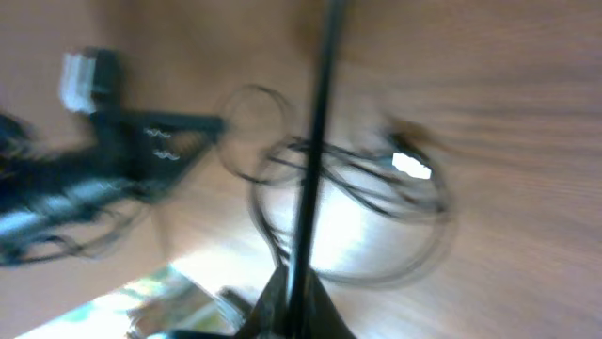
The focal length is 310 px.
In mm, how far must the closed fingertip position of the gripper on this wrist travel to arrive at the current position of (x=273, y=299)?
26

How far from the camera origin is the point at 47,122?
0.69 metres

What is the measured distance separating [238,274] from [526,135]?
49.5cm

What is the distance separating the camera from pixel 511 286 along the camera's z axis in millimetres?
219

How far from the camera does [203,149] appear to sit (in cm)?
27.6

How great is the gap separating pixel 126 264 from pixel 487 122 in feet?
2.94

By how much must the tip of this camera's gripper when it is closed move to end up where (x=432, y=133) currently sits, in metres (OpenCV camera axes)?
(0.100, -0.061, 0.133)

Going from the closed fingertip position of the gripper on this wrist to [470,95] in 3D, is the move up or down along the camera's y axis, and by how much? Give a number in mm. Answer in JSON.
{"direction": "up", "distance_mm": 83}

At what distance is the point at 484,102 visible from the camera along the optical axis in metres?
0.20

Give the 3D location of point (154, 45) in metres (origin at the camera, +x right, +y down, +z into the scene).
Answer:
(-0.251, -0.214, 0.530)

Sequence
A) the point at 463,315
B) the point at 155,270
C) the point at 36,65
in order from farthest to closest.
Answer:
the point at 155,270
the point at 36,65
the point at 463,315

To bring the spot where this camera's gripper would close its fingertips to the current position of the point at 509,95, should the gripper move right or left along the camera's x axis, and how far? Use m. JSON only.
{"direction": "right", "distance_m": 0.130}

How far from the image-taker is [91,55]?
0.860 feet

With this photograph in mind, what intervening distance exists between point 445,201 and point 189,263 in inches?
26.34

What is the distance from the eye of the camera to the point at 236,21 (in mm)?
351

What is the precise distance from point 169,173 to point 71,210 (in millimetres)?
76

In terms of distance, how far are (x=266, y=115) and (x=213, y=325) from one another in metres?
2.38

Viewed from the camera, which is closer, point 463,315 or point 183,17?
point 463,315

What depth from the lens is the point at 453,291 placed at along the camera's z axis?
25.3cm

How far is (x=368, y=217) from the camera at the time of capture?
0.974 feet

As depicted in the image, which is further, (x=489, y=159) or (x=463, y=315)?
(x=463, y=315)

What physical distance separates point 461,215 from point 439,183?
2.8cm

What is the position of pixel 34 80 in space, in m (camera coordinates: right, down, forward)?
(-0.579, -0.193, 0.663)

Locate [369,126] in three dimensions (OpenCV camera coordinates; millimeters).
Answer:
(62, -36, 266)

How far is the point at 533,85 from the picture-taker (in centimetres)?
17.7

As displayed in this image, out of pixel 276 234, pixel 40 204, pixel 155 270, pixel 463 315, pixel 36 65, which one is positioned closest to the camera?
pixel 40 204

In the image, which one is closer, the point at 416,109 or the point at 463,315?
the point at 416,109
